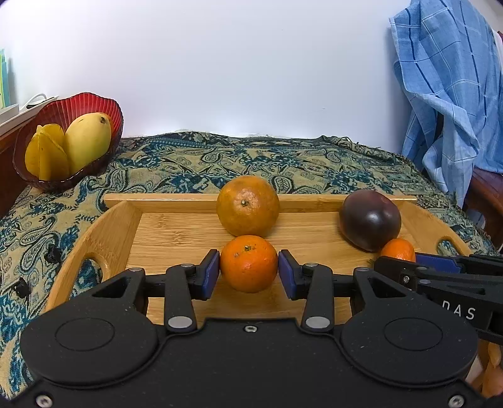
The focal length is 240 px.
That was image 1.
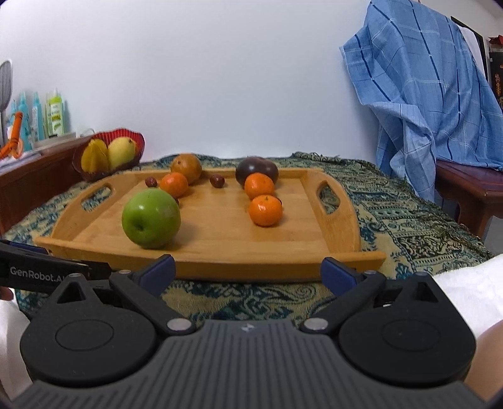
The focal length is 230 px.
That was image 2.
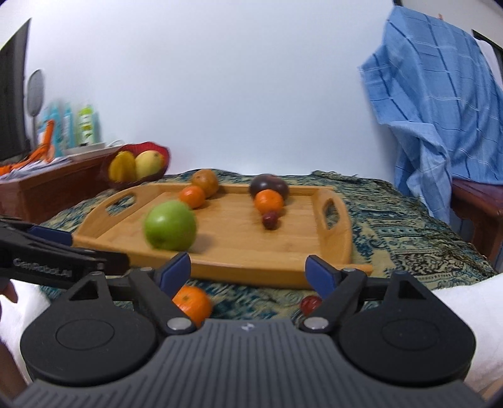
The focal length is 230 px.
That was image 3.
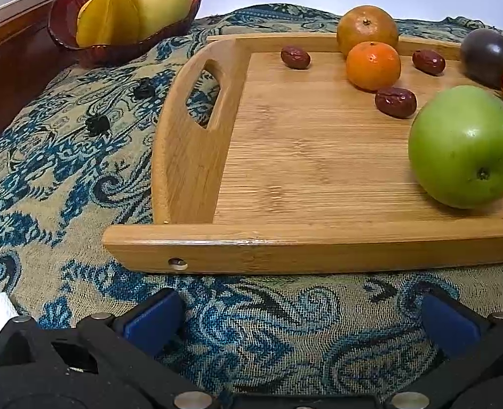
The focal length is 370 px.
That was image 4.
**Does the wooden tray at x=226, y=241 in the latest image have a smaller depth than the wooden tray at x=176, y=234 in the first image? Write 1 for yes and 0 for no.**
1

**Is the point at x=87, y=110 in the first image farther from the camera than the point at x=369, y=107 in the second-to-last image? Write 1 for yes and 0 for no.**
0

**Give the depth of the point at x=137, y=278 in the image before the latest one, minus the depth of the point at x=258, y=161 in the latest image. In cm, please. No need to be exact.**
-13 cm

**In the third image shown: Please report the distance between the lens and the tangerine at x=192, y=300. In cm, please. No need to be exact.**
17 cm

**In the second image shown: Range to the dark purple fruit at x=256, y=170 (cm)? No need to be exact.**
34 cm

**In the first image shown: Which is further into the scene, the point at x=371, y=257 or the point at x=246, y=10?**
the point at x=246, y=10

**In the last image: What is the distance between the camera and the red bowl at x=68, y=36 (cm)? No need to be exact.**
41 cm

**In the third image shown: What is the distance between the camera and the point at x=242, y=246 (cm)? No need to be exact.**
27 cm

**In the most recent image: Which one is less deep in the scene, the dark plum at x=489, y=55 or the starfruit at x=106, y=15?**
the dark plum

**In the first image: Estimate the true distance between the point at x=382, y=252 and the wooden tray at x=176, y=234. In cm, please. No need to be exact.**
18 cm

